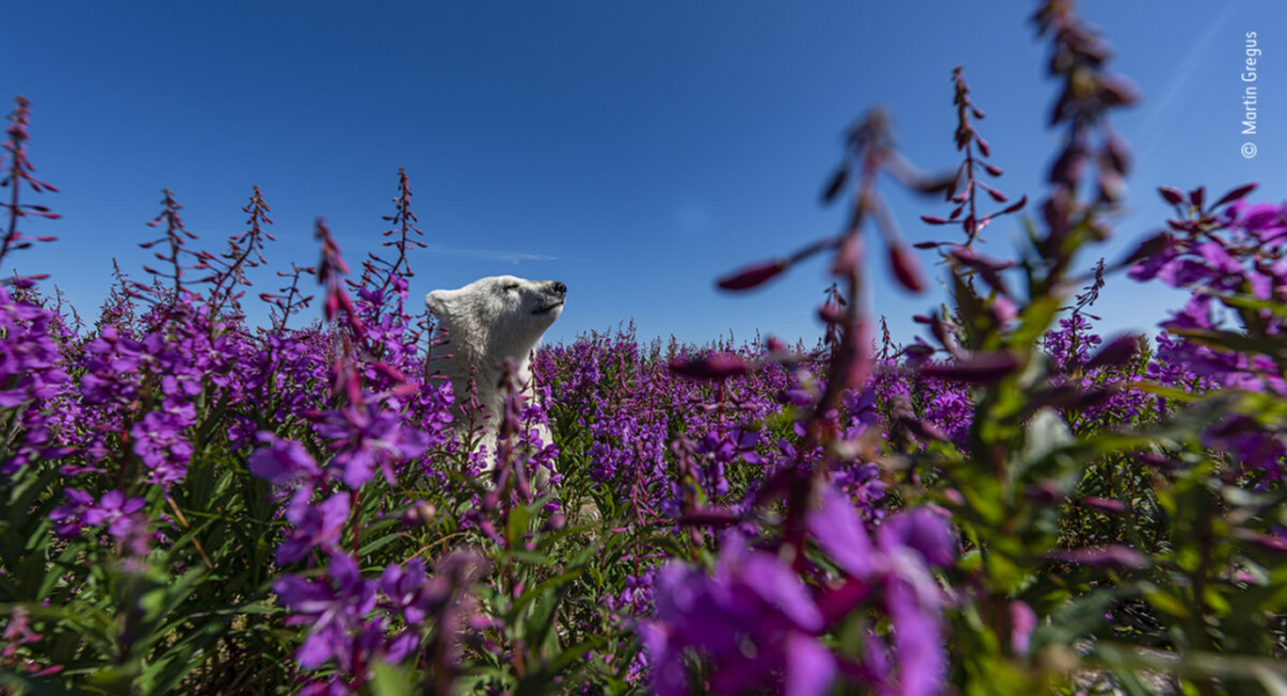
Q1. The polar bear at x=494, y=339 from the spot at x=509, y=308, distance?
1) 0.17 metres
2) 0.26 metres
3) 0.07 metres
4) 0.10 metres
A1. 4

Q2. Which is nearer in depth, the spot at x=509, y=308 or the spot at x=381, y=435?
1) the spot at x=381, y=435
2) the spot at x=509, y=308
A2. 1

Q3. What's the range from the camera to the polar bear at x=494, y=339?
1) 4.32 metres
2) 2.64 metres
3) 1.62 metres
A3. 3

